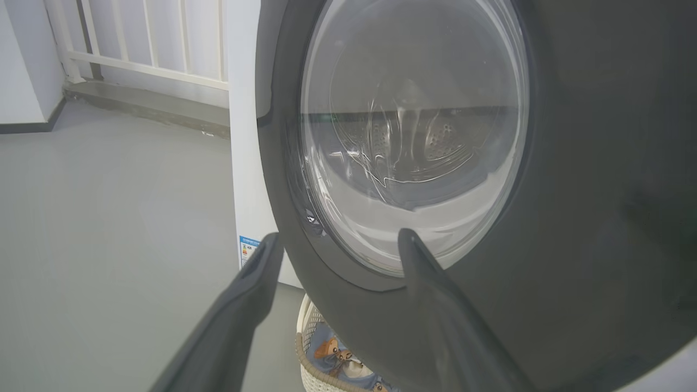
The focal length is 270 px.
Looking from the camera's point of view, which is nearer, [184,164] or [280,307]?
[280,307]

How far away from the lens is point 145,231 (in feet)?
2.421

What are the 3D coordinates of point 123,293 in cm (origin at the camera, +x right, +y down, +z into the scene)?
(-49.5, 18.8, 57.5)

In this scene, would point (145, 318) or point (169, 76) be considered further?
point (169, 76)

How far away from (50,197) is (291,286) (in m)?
0.804

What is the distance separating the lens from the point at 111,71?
4.661 ft

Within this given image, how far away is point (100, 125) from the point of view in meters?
1.235

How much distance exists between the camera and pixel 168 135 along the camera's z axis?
4.170ft

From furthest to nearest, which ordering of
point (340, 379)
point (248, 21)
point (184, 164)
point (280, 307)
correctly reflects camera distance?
1. point (184, 164)
2. point (280, 307)
3. point (340, 379)
4. point (248, 21)

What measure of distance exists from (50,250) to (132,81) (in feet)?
4.032

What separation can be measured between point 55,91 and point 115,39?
40.6 cm

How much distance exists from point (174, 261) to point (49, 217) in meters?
0.406

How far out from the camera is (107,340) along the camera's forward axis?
0.490m

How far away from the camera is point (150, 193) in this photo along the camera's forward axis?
881 millimetres

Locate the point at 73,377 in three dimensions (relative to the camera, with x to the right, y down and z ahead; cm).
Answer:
(-47.0, 28.9, 42.9)

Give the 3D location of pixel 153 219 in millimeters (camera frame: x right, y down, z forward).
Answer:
(-576, 31, 784)

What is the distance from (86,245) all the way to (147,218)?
6.19 inches

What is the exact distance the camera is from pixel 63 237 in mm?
664

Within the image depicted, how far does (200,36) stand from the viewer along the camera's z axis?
119.3 cm

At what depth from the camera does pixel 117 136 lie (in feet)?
3.862

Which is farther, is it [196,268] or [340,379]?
[196,268]

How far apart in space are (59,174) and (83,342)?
28.71 inches

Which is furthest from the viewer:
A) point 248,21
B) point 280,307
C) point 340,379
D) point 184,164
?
point 184,164
